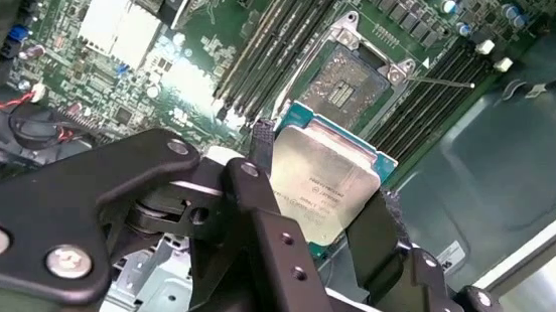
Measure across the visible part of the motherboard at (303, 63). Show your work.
Real size ~ 36.5 cm
Endpoints: (14, 63), (514, 63)
Size in the image = 514 - 14 = 500 px
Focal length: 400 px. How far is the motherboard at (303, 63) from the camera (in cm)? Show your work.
Distance = focal length * real size / size in the image = 400 * 36.5 / 500 = 29.2 cm
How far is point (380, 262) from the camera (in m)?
0.131
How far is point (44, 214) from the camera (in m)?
0.067
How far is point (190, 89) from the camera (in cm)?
30.7
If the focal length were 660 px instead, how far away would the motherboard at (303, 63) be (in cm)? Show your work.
Distance = focal length * real size / size in the image = 660 * 36.5 / 500 = 48.2 cm
